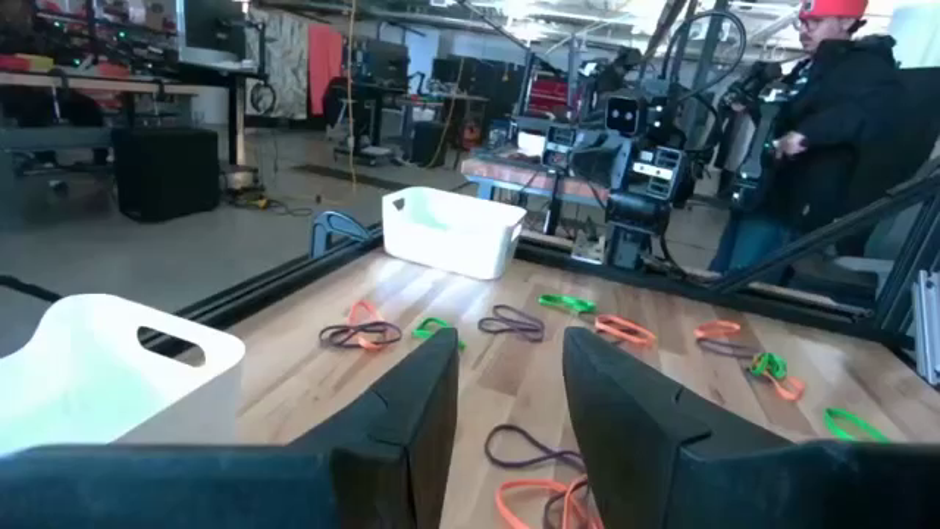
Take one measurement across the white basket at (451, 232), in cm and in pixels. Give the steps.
Actual size: about 18.9 cm
Opposite edges: (383, 218), (514, 246)
Size in the image = sqrt((514 - 383)^2 + (246 - 218)^2) = 134 px
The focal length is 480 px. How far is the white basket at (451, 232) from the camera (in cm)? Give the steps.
Distance from the camera = focal length * actual size / size in the image = 480 * 18.9 / 134 = 67.7 cm
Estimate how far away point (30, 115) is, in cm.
270.1
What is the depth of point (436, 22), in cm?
442.6
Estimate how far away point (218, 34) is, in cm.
366.1
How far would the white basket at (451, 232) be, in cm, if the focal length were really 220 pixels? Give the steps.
Distance from the camera = focal length * actual size / size in the image = 220 * 18.9 / 134 = 31.0 cm
